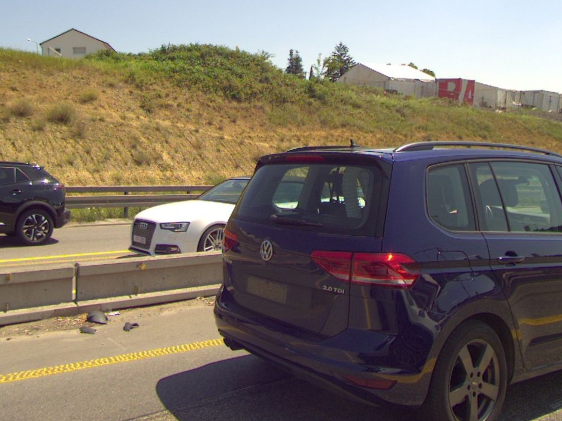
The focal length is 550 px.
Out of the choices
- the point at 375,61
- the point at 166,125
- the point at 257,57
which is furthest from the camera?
the point at 375,61

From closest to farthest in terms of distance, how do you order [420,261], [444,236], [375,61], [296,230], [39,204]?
1. [296,230]
2. [420,261]
3. [444,236]
4. [39,204]
5. [375,61]

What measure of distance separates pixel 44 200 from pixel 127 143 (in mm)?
11343

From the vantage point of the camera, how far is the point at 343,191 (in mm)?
3080

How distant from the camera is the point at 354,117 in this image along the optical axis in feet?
105

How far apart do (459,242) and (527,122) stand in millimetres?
43731

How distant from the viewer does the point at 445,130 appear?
117 feet

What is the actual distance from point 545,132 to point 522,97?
27.1 m

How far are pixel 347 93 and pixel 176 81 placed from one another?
470 inches

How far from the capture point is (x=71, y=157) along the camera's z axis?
18635 millimetres

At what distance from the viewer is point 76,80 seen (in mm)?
23127

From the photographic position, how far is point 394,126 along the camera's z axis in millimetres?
33258

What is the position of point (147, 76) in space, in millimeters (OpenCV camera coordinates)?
(-6581, -6373, 26219)

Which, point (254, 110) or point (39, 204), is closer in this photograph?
point (39, 204)

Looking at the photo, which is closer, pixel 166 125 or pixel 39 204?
pixel 39 204

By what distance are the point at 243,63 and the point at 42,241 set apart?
23.4 m

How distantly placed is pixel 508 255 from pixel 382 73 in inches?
2062

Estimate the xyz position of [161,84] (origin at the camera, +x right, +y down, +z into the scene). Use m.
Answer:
(-5.87, -5.97, 26.15)

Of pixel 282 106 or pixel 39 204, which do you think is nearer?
pixel 39 204

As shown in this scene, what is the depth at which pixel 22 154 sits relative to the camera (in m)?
17.4

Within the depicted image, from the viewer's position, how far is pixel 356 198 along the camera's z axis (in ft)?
9.81

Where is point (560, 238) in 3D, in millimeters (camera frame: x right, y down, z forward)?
(1861, 171, 3992)

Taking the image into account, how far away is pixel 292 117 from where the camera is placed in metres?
29.0
